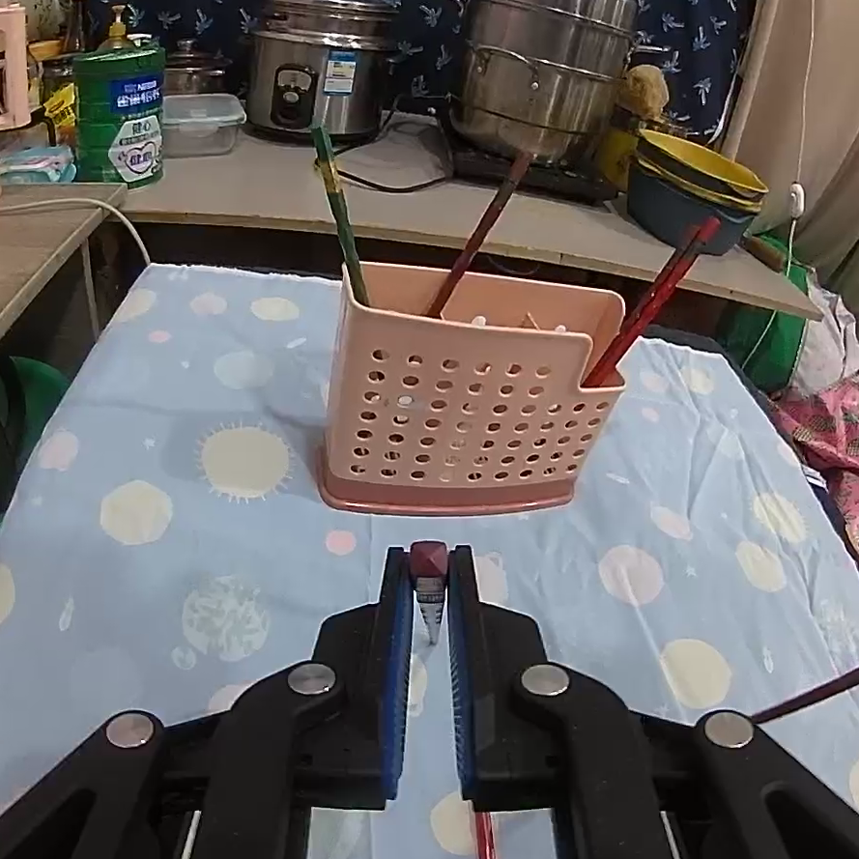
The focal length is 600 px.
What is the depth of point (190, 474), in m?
0.37
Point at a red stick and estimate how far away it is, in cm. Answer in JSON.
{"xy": [681, 259], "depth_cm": 37.0}
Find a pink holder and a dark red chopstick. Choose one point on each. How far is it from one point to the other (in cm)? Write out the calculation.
Pink holder: at (451, 415), depth ≈ 34.6 cm
Dark red chopstick: at (477, 242), depth ≈ 34.7 cm
Difference in the image plane ≈ 10.6 cm
Depth difference = 34.7 − 34.6 = 0.1 cm
Straight-line distance = √(difference in the image plane² + depth difference²) = √(10.6² + 0.1²) = 10.6 cm
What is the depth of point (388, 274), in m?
0.35
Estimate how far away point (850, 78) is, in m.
0.91
